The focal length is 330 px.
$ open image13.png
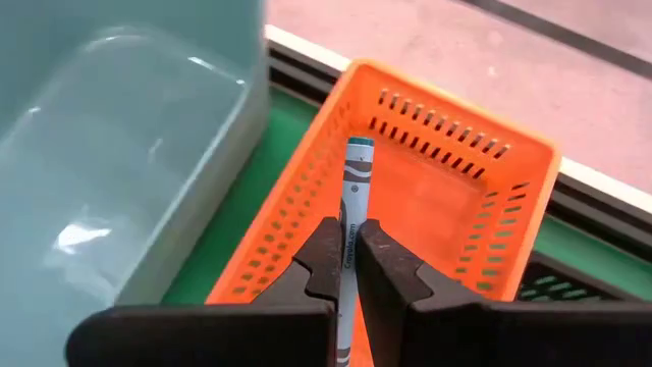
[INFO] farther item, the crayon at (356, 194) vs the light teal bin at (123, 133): the light teal bin
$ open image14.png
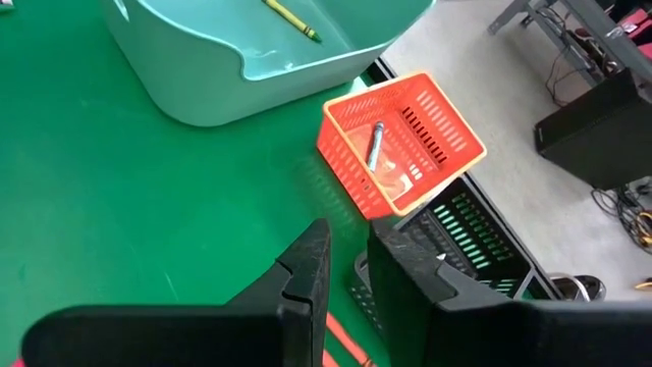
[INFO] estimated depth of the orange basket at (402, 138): 14.9 in
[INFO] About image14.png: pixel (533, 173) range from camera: 78.2 in
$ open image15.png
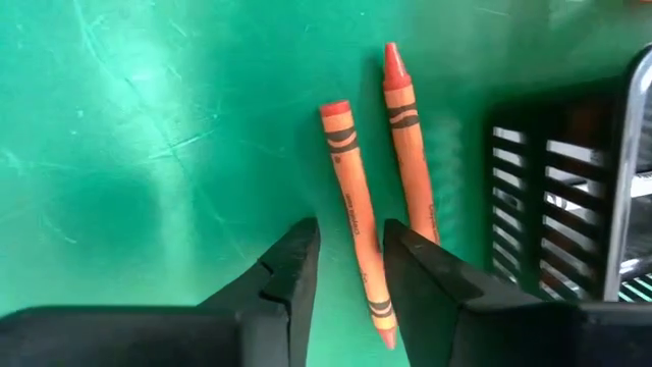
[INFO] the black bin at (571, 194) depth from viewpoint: 3.1 in
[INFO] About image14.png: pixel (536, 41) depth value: 112.1 in
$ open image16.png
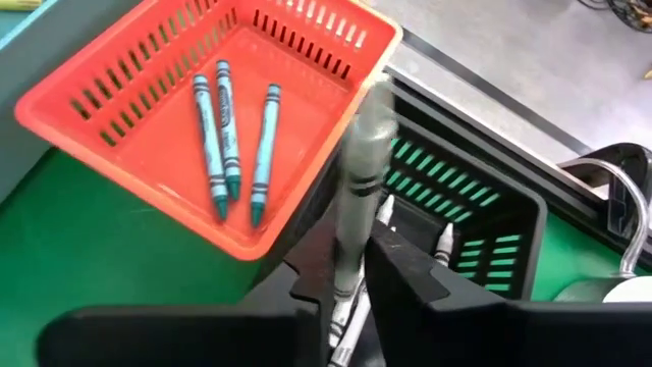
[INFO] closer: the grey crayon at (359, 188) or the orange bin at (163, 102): the grey crayon
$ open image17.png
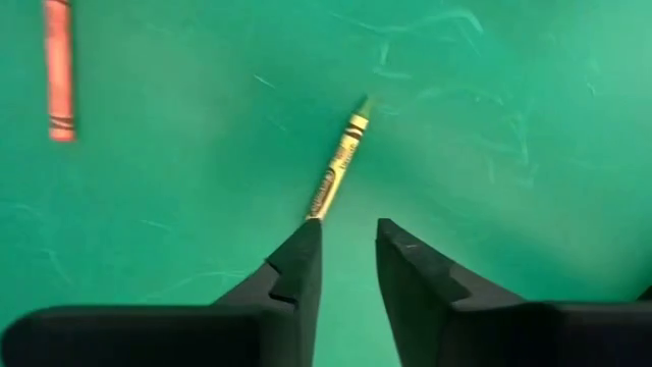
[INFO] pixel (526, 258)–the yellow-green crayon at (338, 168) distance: 5.1 in
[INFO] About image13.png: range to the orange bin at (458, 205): 8.0 in
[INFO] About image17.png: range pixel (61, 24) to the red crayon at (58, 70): 0.9 in
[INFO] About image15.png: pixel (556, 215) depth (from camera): 3.3 in
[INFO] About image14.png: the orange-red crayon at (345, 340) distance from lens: 10.0 in
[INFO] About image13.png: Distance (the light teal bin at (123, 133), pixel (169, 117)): 1.3 in
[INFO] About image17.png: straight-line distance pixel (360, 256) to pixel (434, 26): 5.2 in
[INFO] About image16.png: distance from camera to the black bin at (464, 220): 7.9 in
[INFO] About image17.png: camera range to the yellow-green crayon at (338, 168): 7.2 in
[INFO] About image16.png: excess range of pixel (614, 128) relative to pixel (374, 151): 57.8 in
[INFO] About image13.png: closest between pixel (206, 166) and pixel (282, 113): pixel (206, 166)
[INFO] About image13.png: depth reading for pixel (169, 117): 8.8 in
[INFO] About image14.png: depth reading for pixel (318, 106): 13.8 in
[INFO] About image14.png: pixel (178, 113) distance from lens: 10.2 in
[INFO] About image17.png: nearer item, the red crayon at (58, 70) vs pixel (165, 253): the red crayon at (58, 70)
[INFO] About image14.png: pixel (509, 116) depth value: 84.7 in
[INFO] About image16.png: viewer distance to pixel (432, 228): 8.0 in
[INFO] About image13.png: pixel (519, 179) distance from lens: 6.7 in
